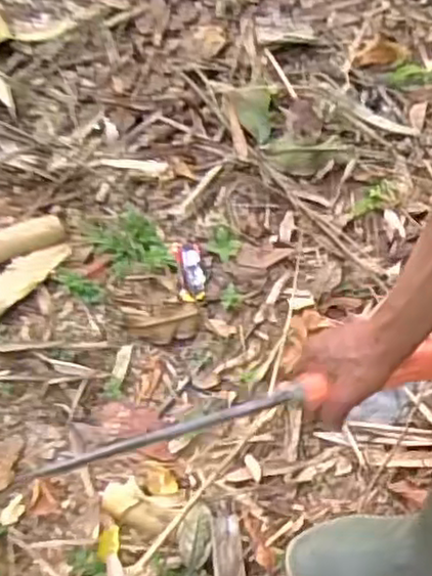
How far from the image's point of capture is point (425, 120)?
1.274 m

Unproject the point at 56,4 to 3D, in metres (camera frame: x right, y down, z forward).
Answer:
(-0.343, -0.611, 1.577)

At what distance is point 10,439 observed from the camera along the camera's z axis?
1.015m

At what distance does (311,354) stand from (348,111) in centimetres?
81.1

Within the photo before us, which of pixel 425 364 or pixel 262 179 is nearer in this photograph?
pixel 425 364

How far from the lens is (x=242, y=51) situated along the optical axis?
144.0cm

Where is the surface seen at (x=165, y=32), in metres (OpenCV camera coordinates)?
(-0.102, -0.521, 1.481)

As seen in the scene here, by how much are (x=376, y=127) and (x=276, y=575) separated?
0.794 m

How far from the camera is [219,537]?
907 millimetres

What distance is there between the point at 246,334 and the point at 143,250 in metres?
0.231

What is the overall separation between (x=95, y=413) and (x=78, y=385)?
0.168 feet

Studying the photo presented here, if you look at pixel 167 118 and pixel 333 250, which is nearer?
pixel 333 250

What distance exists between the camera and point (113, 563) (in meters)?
0.900

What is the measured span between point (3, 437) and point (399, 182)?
0.755 meters

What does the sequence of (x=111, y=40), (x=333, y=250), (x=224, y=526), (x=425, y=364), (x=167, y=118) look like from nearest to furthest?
(x=425, y=364) < (x=224, y=526) < (x=333, y=250) < (x=167, y=118) < (x=111, y=40)

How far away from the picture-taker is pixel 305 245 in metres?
1.172

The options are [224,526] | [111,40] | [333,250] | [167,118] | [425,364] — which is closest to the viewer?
[425,364]

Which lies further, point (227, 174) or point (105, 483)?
point (227, 174)

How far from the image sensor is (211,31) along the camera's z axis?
4.868 feet

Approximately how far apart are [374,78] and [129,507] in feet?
2.945

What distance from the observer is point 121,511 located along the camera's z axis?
93.9 centimetres

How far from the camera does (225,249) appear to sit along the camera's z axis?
1173 millimetres

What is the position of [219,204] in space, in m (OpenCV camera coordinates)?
(0.007, -0.143, 1.231)
